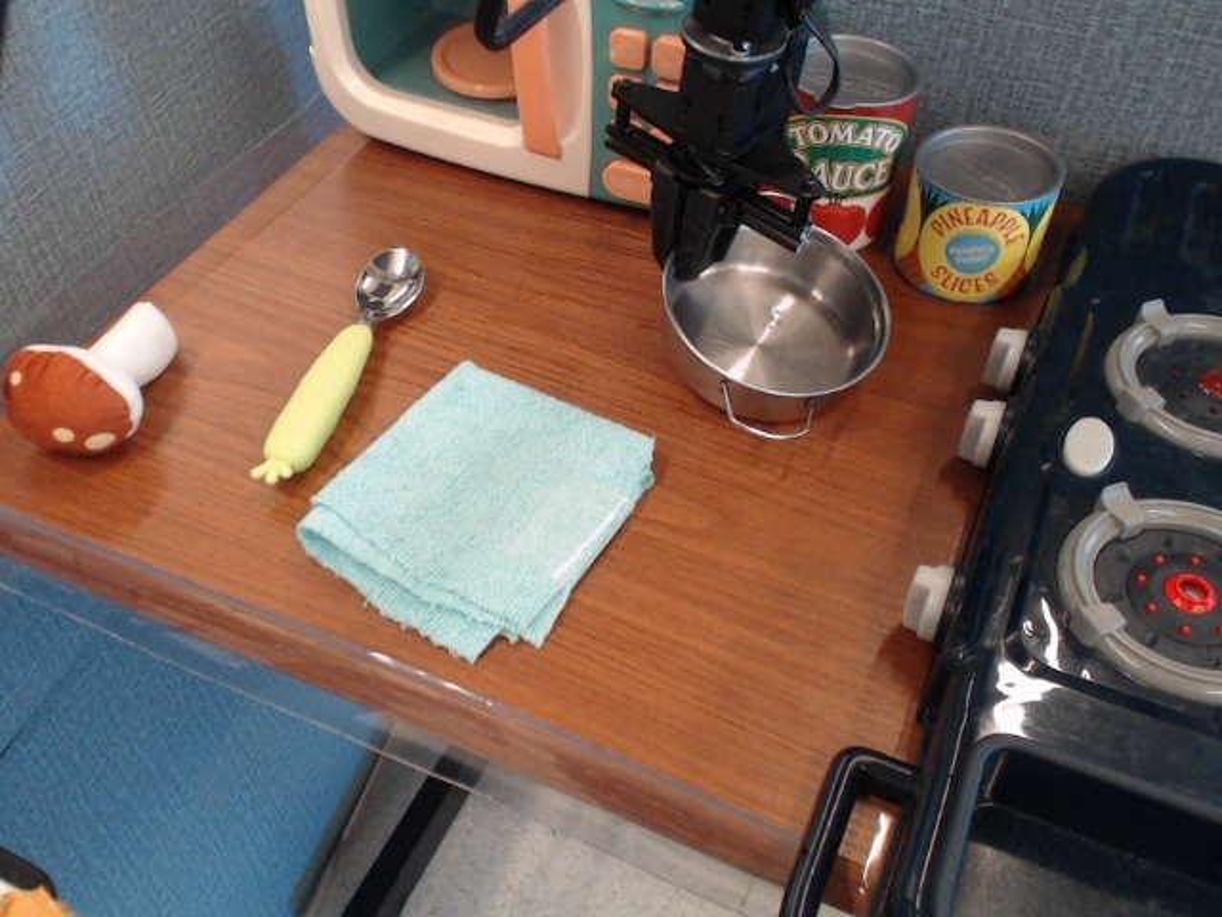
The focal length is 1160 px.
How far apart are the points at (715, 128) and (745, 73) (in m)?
0.028
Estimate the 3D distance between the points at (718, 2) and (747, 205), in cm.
8.2
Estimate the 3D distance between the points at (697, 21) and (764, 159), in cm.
6.0
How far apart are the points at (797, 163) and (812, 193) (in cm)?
2.0
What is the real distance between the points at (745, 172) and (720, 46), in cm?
5.1
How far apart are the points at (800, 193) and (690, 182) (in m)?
0.055
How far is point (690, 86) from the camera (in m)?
0.445
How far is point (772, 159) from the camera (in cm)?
45.8
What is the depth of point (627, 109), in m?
0.486
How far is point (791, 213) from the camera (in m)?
0.466
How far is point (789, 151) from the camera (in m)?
0.462
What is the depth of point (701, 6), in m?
0.419
